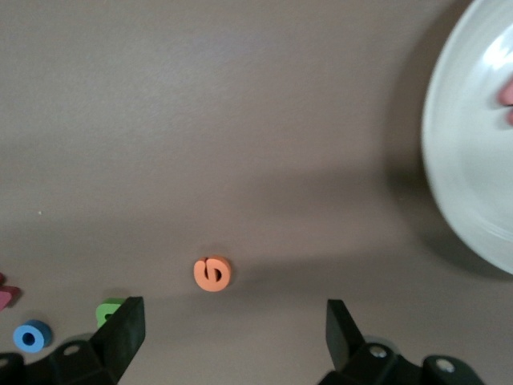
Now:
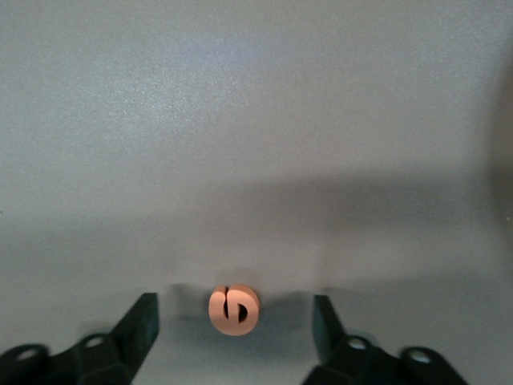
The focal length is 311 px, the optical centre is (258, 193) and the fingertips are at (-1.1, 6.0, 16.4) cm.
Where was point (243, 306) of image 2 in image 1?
[218, 270]
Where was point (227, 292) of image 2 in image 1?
[206, 260]
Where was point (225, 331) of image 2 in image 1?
[206, 288]
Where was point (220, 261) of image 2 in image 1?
[201, 239]
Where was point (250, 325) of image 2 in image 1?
[224, 283]
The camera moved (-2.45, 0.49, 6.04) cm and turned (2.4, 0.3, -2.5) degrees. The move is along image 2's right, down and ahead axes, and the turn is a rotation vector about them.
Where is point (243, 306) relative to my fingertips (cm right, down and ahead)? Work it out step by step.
Same point in image 1: (218, 270)
Lens distortion: small
With the camera's turn undone = (218, 270) rotated by (-2.4, -0.3, 2.5) degrees = (212, 282)
Disparity in x = 212 - 243 = -31 px
Pixels from centre = 212 - 258 = -46 px
Depth = (focal length · move right - pixels from centre · move ahead) / disparity = (311 · (-2.45) - (-46) · 6.04) / (-31) = (-761.95 - (-277.84)) / (-31) = -484.11 / (-31) = 15.6 cm
Right of the camera = (x - centre x) · depth / focal length = (243 - 258) · 15.6 / 311 = -0.8 cm
Down from the camera = (y - centre y) · depth / focal length = (306 - 193) · 15.6 / 311 = 5.7 cm
From the fingertips = (right, down, depth) - fingertips = (-0.8, 5.7, 15.6) - (-1.1, 6.0, 16.4) = (0.3, -0.3, -0.8) cm
Between the fingers? yes
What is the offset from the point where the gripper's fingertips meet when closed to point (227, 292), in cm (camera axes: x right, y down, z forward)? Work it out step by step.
Same point in image 1: (206, 260)
Lens distortion: small
With the camera's turn undone = (206, 260) rotated by (-2.4, -0.3, 2.5) degrees = (201, 271)
Disparity in x = 201 - 227 = -26 px
Pixels from centre = 201 - 258 = -57 px
Depth = (focal length · move right - pixels from centre · move ahead) / disparity = (311 · (-2.45) - (-57) · 6.04) / (-26) = (-761.95 - (-344.28)) / (-26) = -417.67 / (-26) = 16.1 cm
Right of the camera = (x - centre x) · depth / focal length = (227 - 258) · 16.1 / 311 = -1.6 cm
Down from the camera = (y - centre y) · depth / focal length = (292 - 193) · 16.1 / 311 = 5.1 cm
From the fingertips = (right, down, depth) - fingertips = (-1.6, 5.1, 16.1) - (-1.1, 6.0, 16.4) = (-0.5, -0.9, -0.3) cm
Between the fingers? yes
